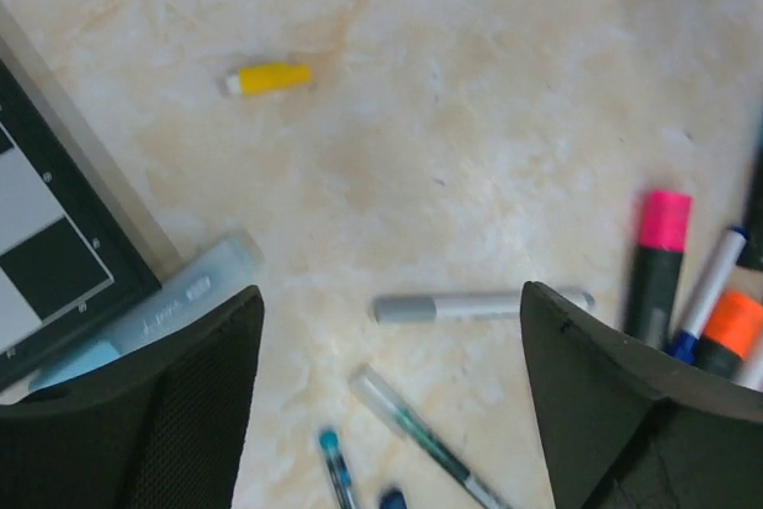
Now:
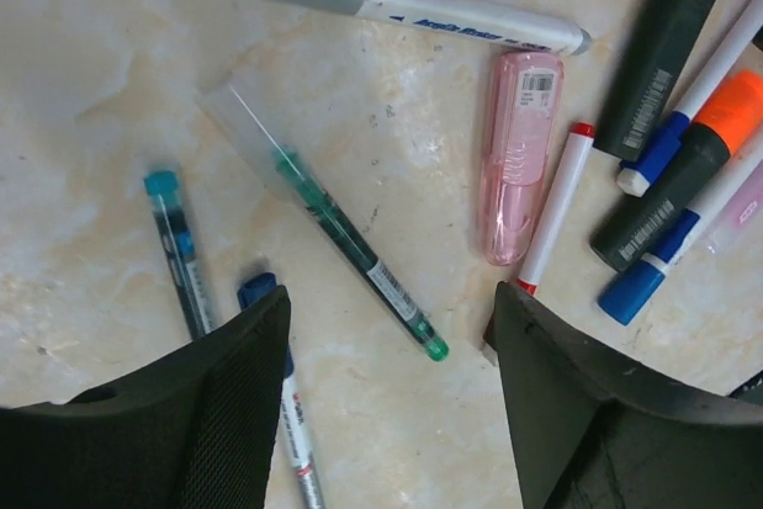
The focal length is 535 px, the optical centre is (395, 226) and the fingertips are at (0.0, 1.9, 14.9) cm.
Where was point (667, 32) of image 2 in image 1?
[652, 286]
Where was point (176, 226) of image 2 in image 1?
[339, 466]
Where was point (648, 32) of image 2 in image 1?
[639, 285]
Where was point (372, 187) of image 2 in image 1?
[460, 423]
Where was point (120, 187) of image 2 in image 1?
[305, 445]
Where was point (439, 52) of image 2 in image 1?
[491, 329]
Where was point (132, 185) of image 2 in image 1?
[312, 443]
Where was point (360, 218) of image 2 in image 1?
[455, 444]
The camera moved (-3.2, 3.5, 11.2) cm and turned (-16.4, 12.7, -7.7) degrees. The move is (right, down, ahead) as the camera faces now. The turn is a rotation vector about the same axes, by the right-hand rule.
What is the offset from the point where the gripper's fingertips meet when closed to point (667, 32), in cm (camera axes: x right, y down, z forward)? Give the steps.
Same point in image 1: (652, 286)
Lens distortion: small
Corrected for the turn = (652, 286) rotated by (16.4, -12.7, 7.7) degrees = (519, 157)
Shift in x = 519 − 667 = -148 px
Pixels from centre = 519 − 395 = 124 px
Depth = (focal length × move right − pixels from centre × move ahead) ÷ shift = (535 × (-3.2) − 124 × 11.2) ÷ (-148) = (-1712 − 1388.8) ÷ (-148) = -3100.8 ÷ (-148) = 21.0 cm
Right of the camera = (x − centre x) × depth ÷ focal length = (667 − 395) × 21.0 ÷ 535 = 10.7 cm
Down from the camera = (y − centre y) × depth ÷ focal length = (32 − 226) × 21.0 ÷ 535 = -7.6 cm
From the fingertips = (right, down, depth) − fingertips = (10.7, -7.6, 21.0) − (0.0, 1.9, 14.9) = (10.7, -9.5, 6.1) cm
Would closing now pinch that exact spot? no
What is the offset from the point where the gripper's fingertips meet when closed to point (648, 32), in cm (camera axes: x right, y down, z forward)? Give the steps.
Same point in image 1: (639, 285)
Lens distortion: small
Corrected for the turn = (639, 285) rotated by (16.4, -12.7, 7.7) degrees = (508, 154)
Shift in x = 508 − 648 = -140 px
Pixels from centre = 508 − 395 = 113 px
Depth = (focal length × move right − pixels from centre × move ahead) ÷ shift = (535 × (-3.2) − 113 × 11.2) ÷ (-140) = (-1712 − 1265.6) ÷ (-140) = -2977.6 ÷ (-140) = 21.3 cm
Right of the camera = (x − centre x) × depth ÷ focal length = (648 − 395) × 21.3 ÷ 535 = 10.1 cm
Down from the camera = (y − centre y) × depth ÷ focal length = (32 − 226) × 21.3 ÷ 535 = -7.7 cm
From the fingertips = (right, down, depth) − fingertips = (10.1, -7.7, 21.3) − (0.0, 1.9, 14.9) = (10.1, -9.6, 6.4) cm
Would closing now pinch that exact spot? no
